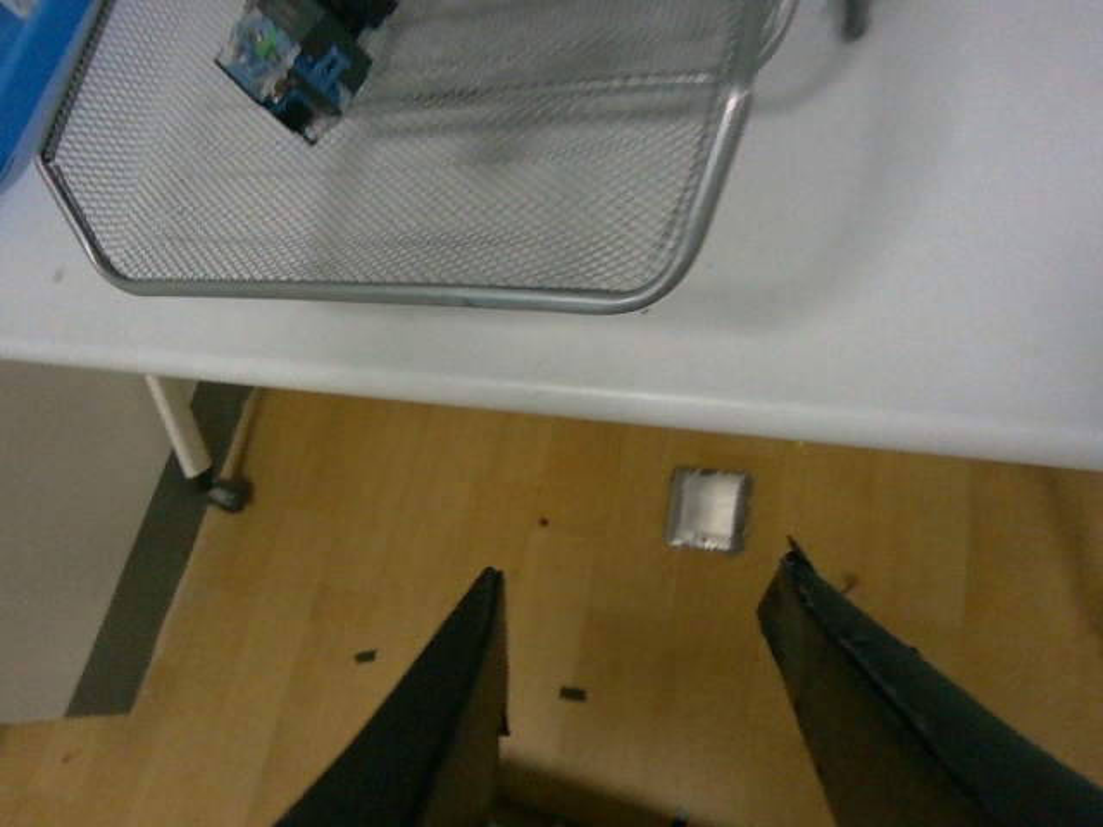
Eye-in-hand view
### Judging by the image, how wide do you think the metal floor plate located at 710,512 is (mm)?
105 millimetres.

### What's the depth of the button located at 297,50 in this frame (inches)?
9.1 inches.

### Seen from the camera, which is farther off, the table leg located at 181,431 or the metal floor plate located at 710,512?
The table leg.

